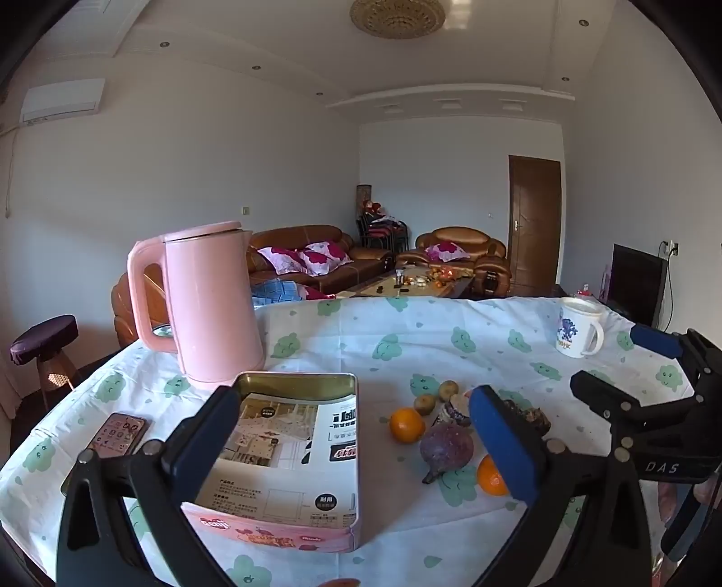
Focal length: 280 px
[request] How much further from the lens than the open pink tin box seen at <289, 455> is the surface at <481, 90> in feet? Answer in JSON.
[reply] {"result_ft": 7.2}
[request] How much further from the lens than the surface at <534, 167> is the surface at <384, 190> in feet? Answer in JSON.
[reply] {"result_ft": 4.0}
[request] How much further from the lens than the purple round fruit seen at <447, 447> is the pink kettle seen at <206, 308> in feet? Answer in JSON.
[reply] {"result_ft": 0.4}
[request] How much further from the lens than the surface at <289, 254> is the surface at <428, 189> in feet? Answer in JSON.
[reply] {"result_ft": 4.9}
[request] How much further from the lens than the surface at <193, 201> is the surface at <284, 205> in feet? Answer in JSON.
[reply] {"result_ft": 3.4}
